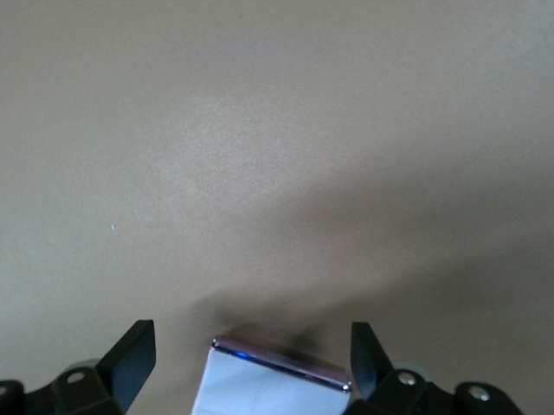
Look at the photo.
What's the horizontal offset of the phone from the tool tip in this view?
Left 0.4cm.

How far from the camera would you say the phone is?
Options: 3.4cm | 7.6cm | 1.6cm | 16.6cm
16.6cm

